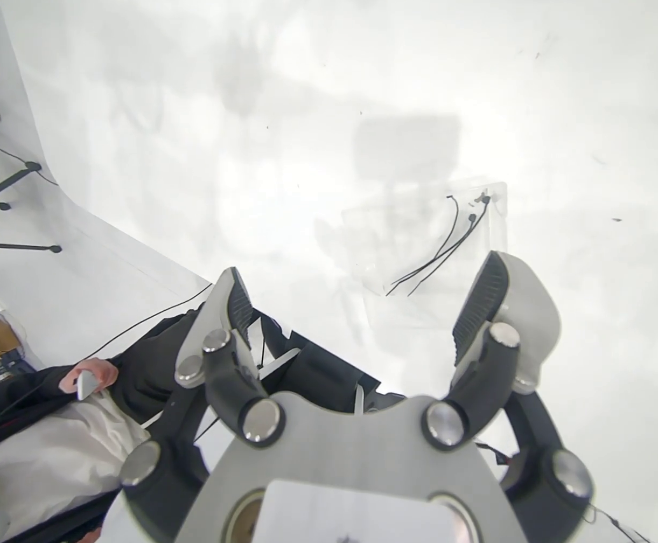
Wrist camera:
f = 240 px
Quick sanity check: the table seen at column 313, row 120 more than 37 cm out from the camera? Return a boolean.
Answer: False
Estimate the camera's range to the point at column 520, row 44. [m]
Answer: 0.107
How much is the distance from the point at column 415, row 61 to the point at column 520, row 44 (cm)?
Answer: 5.5
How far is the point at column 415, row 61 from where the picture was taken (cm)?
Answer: 13.0
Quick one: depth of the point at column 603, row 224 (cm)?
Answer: 12.5
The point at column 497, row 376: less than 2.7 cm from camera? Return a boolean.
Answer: False
